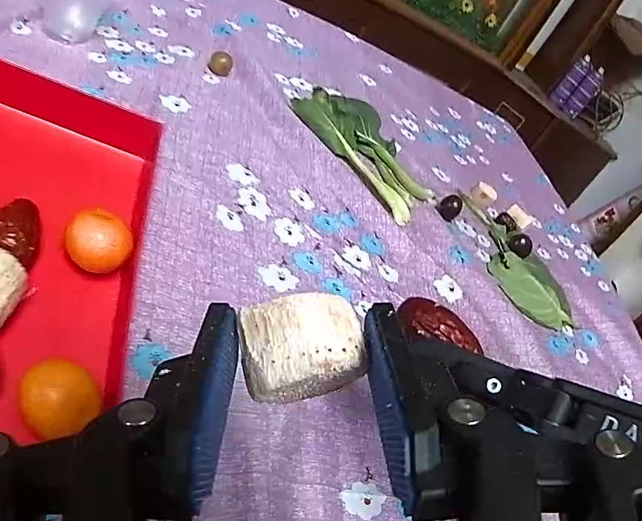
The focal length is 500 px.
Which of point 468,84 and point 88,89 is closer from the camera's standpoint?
point 88,89

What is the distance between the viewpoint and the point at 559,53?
5.104 ft

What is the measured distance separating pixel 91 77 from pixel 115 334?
24.2 cm

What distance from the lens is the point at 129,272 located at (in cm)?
23.2

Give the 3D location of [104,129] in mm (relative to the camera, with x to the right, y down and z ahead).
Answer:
(-144, -84, 297)

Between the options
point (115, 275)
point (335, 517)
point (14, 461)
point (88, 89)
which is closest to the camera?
point (14, 461)

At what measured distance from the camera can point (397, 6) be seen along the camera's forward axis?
1.316 metres

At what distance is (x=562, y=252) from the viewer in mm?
599

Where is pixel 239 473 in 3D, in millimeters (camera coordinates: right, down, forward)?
(-37, 102, 216)

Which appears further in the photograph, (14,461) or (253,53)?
(253,53)

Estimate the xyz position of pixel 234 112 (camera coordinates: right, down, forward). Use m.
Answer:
(-0.077, -0.131, 0.423)

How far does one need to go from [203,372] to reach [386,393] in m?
0.037

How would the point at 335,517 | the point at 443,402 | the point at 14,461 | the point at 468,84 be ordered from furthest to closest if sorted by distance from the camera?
the point at 468,84 > the point at 335,517 > the point at 443,402 > the point at 14,461

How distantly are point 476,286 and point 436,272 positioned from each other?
0.164ft

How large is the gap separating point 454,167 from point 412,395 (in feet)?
1.799

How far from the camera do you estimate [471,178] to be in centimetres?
60.6

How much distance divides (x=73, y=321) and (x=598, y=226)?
1.706 metres

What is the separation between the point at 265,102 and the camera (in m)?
0.458

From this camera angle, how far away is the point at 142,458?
0.076 meters

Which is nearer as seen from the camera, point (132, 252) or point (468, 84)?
point (132, 252)

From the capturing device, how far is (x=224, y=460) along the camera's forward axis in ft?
0.712

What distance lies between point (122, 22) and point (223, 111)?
0.532 feet

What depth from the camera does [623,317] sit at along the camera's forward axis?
1.822ft
